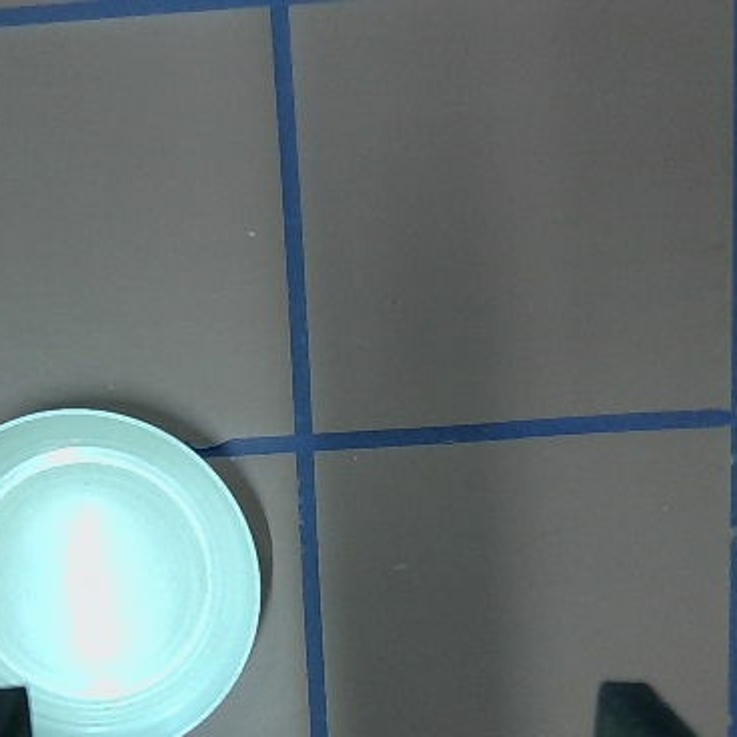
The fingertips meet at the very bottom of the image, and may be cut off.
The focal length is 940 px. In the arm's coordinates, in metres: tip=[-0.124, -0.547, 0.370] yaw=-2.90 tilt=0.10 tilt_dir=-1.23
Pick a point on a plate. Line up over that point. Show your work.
Plate: pixel (83, 561)
Going straight down, the gripper lands at: (287, 476)
Offset right in the picture ≈ -0.116 m
Offset up in the picture ≈ -0.047 m
Picture right, in the arm's axes = (cos(yaw), sin(yaw)) = (cos(-2.90), sin(-2.90)) = (-0.971, -0.239)
Picture up, in the arm's axes = (-sin(yaw), cos(yaw)) = (0.239, -0.971)
Move = offset right × picture right + offset up × picture up = -0.116 × (-0.971, -0.239) + (-0.047) × (0.239, -0.971) = (0.101, 0.073) m
Goal = tip + move = (-0.124, -0.547) + (0.101, 0.073) = (-0.023, -0.474) m
Distance to move = √(0.101² + 0.073²) = 0.125 m
Lined up before moving (within 0.02 m)? 0.125 ≥ 0.02, so no
